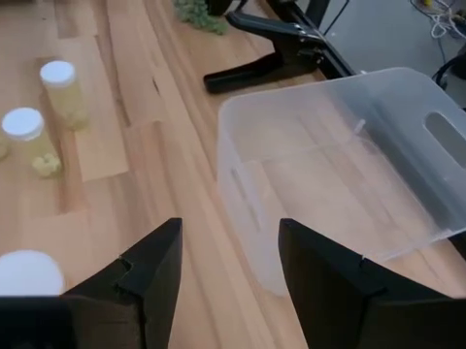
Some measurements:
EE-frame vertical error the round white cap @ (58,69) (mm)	up: 49
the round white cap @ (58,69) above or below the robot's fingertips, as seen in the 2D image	above
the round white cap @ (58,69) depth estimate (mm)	256
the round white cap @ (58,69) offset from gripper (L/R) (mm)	left: 132
